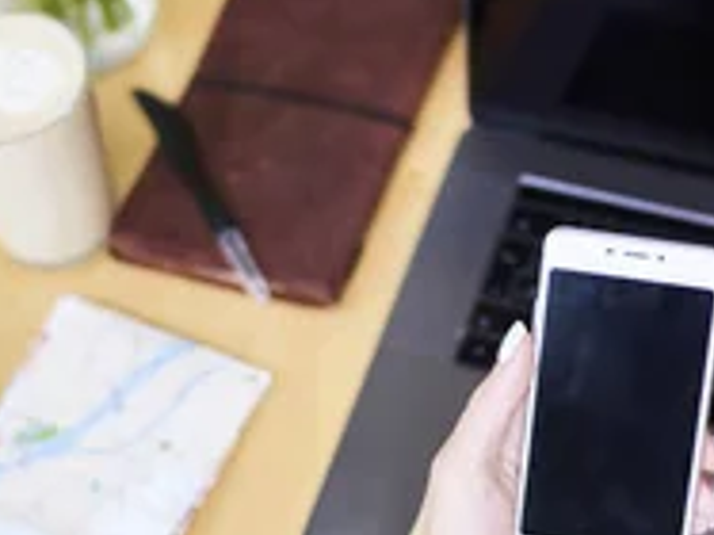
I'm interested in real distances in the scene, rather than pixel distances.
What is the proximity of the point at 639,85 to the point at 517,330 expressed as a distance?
183 mm

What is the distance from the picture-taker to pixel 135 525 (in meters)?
0.89

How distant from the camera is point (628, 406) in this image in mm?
808

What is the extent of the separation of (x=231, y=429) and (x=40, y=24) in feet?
0.72

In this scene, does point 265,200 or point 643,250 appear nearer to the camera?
point 643,250

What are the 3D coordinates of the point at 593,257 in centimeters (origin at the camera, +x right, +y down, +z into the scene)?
(11, 0, 82)

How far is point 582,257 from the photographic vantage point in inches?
32.2

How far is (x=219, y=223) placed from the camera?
96 centimetres

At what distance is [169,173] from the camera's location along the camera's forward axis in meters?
0.98

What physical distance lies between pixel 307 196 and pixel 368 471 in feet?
0.51

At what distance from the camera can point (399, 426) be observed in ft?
2.97

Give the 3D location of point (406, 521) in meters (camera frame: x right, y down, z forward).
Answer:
(0.02, 0.12, 0.88)

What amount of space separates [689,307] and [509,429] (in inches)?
4.0

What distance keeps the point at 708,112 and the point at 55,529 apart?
0.38 meters

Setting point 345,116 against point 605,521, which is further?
point 345,116

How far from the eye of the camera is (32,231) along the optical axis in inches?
37.5

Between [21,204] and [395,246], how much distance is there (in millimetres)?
188

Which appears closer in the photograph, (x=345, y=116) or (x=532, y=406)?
(x=532, y=406)

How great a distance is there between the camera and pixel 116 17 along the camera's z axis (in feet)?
3.35

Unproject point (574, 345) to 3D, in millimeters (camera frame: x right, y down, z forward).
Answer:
(97, 35, 817)

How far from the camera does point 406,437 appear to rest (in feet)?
2.96
